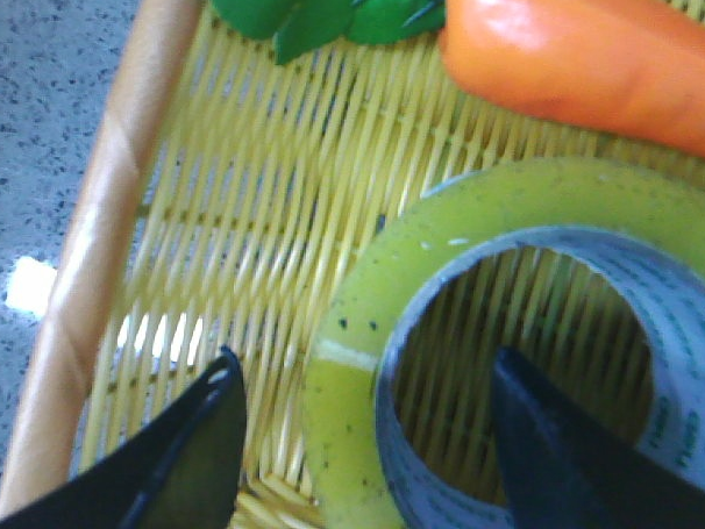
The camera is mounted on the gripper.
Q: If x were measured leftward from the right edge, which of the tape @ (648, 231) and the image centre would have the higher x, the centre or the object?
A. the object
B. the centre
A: B.
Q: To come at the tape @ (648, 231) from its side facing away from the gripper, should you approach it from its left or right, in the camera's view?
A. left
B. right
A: B.
